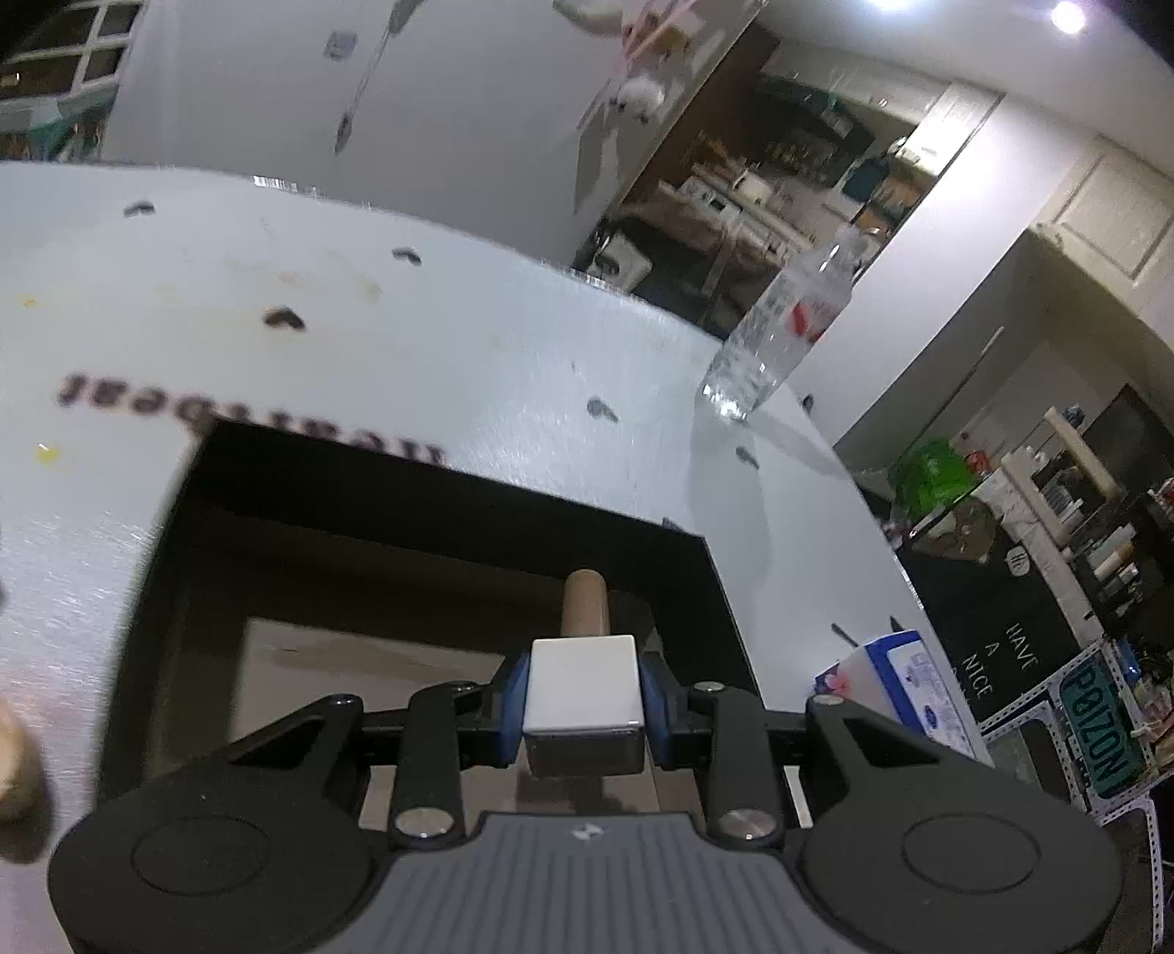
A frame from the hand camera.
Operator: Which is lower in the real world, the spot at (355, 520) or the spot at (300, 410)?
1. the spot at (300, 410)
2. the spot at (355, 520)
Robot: 1
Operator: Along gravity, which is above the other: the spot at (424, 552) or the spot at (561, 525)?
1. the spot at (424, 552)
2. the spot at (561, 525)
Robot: 2
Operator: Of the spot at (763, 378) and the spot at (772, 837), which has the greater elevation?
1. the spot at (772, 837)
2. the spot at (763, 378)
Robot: 1
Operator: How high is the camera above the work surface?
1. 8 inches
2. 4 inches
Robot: 1
